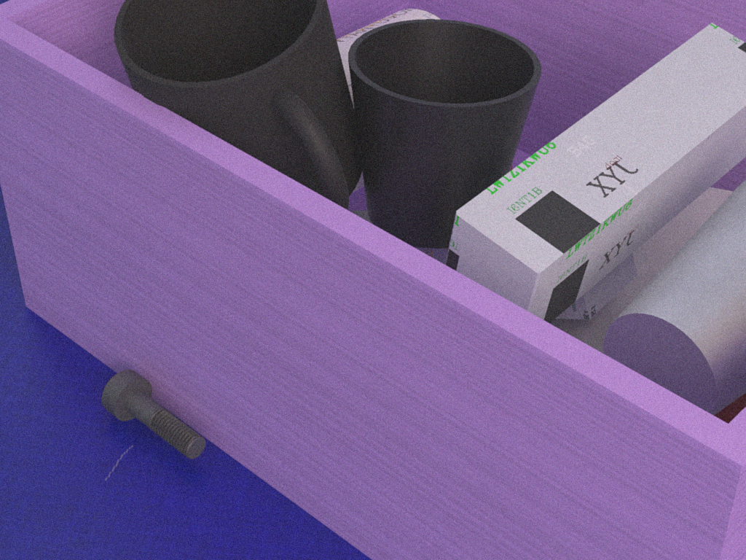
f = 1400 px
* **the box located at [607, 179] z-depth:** 54.9 centimetres
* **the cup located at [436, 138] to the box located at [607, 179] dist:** 7.4 centimetres
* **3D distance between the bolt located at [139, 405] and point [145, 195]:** 11.5 centimetres
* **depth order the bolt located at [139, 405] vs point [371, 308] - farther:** the bolt located at [139, 405]
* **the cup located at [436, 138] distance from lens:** 57.5 centimetres
